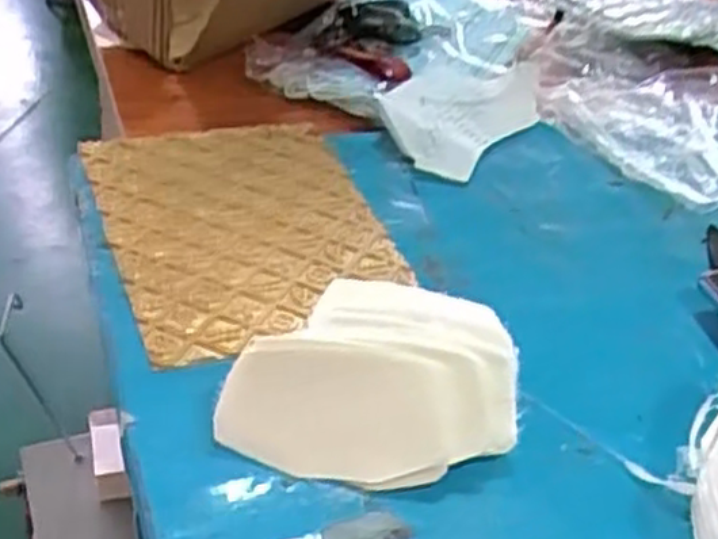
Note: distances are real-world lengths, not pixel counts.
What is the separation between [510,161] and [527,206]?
0.134 feet

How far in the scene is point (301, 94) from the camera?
0.65 meters

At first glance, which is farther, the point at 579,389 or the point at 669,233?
the point at 669,233

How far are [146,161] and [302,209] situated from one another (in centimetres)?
10.0

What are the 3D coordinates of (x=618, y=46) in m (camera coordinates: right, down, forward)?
(0.196, -0.168, 0.735)

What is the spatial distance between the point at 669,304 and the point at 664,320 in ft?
0.05

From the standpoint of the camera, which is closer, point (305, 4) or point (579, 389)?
point (579, 389)

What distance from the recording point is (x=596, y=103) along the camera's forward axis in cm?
66.3

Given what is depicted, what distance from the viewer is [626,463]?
426mm

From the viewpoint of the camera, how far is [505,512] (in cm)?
40.4

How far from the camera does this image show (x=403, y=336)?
41.8 cm

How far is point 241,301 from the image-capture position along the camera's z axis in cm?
48.5

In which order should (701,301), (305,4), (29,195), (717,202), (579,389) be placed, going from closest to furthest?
(579,389), (701,301), (717,202), (305,4), (29,195)

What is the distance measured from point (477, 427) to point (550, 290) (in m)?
0.14

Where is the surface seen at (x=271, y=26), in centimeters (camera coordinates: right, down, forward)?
(-6.3, -17.4, 69.9)

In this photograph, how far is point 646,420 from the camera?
44.9 cm

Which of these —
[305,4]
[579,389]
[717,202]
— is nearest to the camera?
[579,389]

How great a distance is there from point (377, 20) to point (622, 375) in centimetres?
31.4

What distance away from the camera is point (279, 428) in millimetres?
410

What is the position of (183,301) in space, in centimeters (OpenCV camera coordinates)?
(-8.7, 1.6, 48.0)

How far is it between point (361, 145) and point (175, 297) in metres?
0.18

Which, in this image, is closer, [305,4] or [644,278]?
[644,278]

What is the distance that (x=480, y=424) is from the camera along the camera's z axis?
411mm
